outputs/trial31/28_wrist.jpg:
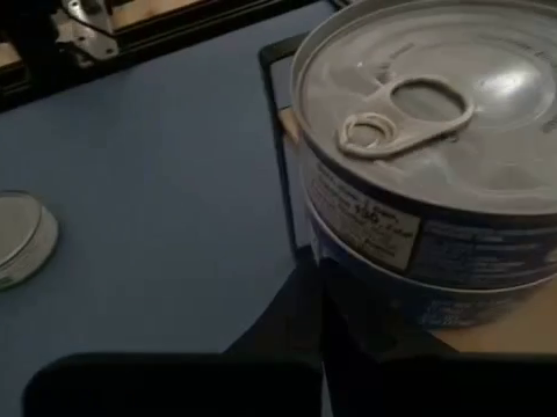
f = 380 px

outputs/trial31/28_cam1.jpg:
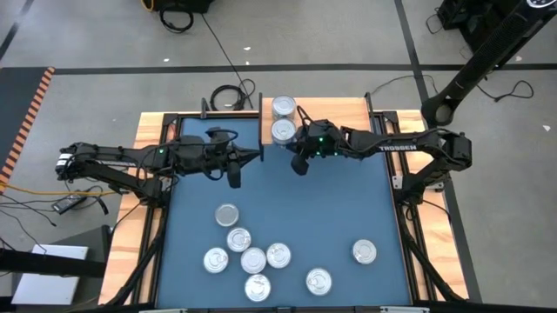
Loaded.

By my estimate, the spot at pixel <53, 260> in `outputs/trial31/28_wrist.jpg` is 32.3 centimeters from the camera.
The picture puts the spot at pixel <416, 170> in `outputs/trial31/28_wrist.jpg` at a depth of 8.8 centimeters.
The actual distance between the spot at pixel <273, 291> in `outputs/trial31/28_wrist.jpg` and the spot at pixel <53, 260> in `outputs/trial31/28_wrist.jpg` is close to 19.5 centimeters.
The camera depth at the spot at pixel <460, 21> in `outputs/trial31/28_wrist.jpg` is 11.5 centimeters.
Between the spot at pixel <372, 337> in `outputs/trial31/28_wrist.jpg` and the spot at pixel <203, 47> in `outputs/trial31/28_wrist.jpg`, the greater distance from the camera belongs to the spot at pixel <203, 47> in `outputs/trial31/28_wrist.jpg`.
